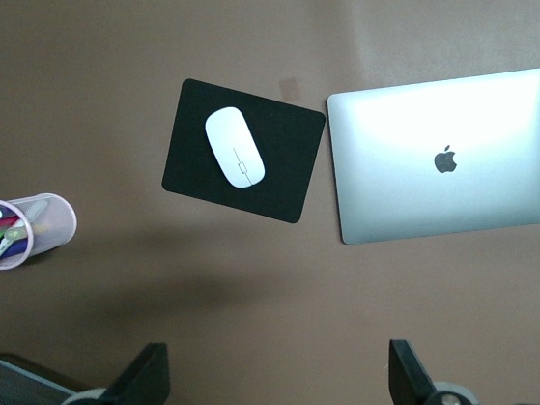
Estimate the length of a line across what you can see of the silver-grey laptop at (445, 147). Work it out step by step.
Real size ≈ 20.7 cm
Edge pixels: (438, 81), (455, 231)
Size in pixels = √((455 − 438)² + (231 − 81)²) = 151 px
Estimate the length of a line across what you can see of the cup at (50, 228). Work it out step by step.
Real size ≈ 9.6 cm
Edge pixels: (4, 234), (76, 225)
Size in pixels = √((76 − 4)² + (234 − 225)²) = 73 px
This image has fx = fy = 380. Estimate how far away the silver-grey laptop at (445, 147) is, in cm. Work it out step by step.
Distance from the camera = focal length × real size / size in pixels = 380 × 20.7 / 151 = 52.1 cm
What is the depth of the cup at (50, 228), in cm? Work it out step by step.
Distance from the camera = focal length × real size / size in pixels = 380 × 9.6 / 73 = 50.0 cm
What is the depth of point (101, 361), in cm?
58.9
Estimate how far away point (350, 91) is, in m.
0.511
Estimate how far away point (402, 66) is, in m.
0.503
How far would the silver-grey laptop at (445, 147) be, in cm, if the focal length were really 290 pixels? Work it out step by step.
Distance from the camera = focal length × real size / size in pixels = 290 × 20.7 / 151 = 39.8 cm
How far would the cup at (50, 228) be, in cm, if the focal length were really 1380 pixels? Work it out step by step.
Distance from the camera = focal length × real size / size in pixels = 1380 × 9.6 / 73 = 181.5 cm
